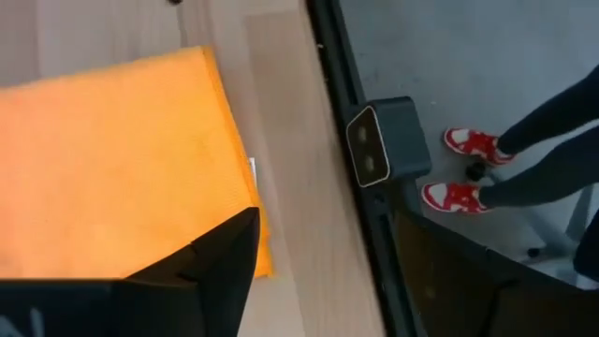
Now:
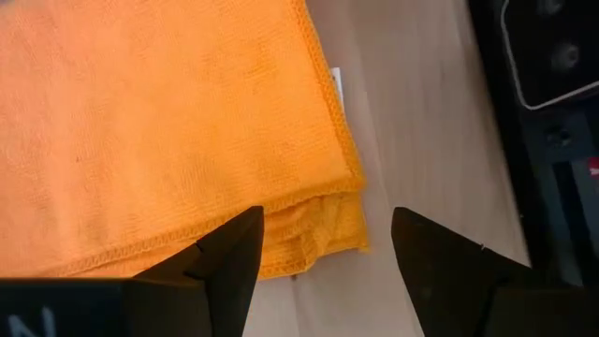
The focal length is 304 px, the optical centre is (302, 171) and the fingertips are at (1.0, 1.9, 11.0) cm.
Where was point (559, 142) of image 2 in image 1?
[380, 204]
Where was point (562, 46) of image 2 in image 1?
[367, 157]
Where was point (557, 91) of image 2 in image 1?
[371, 178]
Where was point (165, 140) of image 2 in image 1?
[127, 205]
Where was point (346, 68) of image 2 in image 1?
[258, 154]
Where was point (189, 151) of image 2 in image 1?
[147, 213]
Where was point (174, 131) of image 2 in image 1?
[135, 198]
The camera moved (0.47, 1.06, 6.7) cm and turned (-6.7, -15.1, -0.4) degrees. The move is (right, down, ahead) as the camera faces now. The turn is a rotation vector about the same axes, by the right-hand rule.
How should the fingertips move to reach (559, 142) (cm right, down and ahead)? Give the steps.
Match in image 1: (380, 204)
Lens distortion: small
Corrected for the turn = (380, 204) rotated by (6.7, 15.1, 0.4) degrees = (473, 171)
Parallax in x = 473 - 559 = -86 px
Pixels from centre = 473 - 302 = 171 px
Depth = (focal length * move right - pixels from centre * move ahead) / parallax = (304 * 0.47 - 171 * 6.7) / (-86) = (142.88 - 1145.7) / (-86) = -1002.82 / (-86) = 11.7 cm
Right of the camera = (x - centre x) * depth / focal length = (559 - 302) * 11.7 / 304 = 9.9 cm
Down from the camera = (y - centre y) * depth / focal length = (142 - 171) * 11.7 / 304 = -1.1 cm
Offset = (right, down, depth) - fingertips = (9.9, -1.1, 11.7) - (1.0, 1.9, 11.0) = (8.9, -3.0, 0.7) cm
Between the fingers? no
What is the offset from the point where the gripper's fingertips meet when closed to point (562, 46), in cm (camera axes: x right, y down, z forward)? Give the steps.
Match in image 1: (367, 157)
Lens distortion: small
Corrected for the turn = (367, 157) rotated by (6.7, 15.1, 0.4) degrees = (460, 118)
Parallax in x = 460 - 562 = -102 px
Pixels from centre = 460 - 302 = 158 px
Depth = (focal length * move right - pixels from centre * move ahead) / parallax = (304 * 0.47 - 158 * 6.7) / (-102) = (142.88 - 1058.6) / (-102) = -915.72 / (-102) = 9.0 cm
Right of the camera: about 7.8 cm
Down from the camera: about -3.8 cm
Offset = (right, down, depth) - fingertips = (7.8, -3.8, 9.0) - (1.0, 1.9, 11.0) = (6.8, -5.7, -2.0) cm
Between the fingers? no
